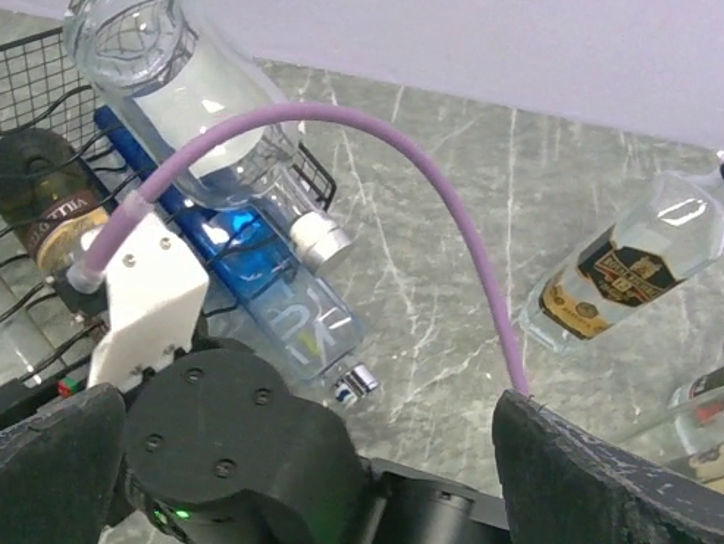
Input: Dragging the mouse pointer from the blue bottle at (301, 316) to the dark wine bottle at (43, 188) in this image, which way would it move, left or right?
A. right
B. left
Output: B
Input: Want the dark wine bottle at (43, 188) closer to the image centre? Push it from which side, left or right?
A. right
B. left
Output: B
